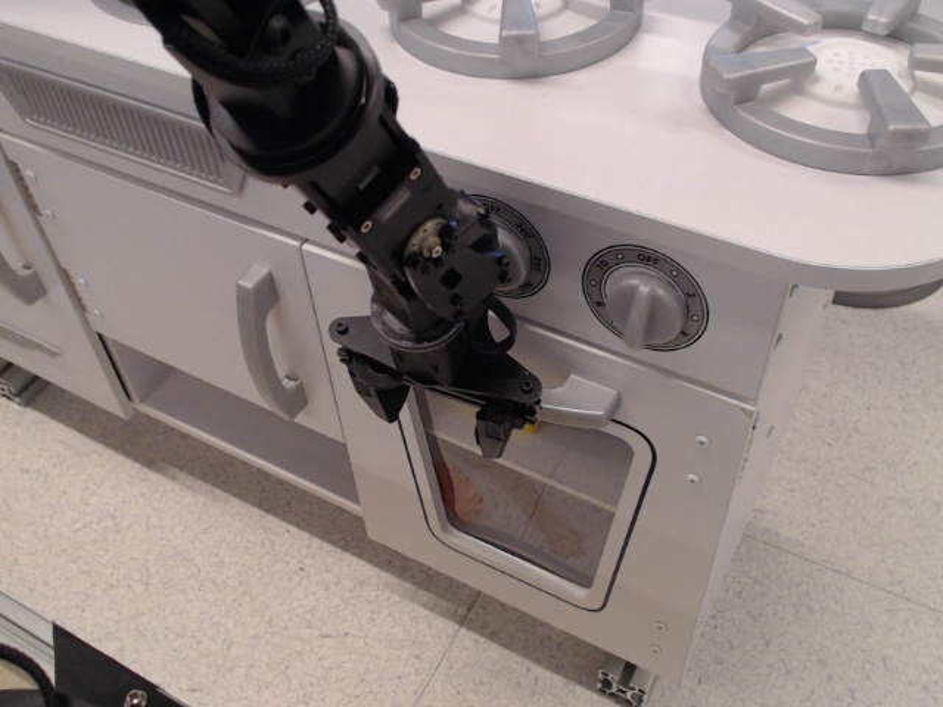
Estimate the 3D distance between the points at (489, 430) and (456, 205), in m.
0.117
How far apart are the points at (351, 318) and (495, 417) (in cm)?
8.2
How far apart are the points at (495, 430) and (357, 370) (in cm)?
7.1
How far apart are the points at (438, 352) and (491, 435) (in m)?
0.067
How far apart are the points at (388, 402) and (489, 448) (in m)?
0.056
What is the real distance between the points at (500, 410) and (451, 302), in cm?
8.6
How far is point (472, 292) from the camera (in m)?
0.341
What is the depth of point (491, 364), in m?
0.400
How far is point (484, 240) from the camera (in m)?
0.338
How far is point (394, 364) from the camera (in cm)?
40.5
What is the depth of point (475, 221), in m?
0.341
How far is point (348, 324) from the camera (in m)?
0.417
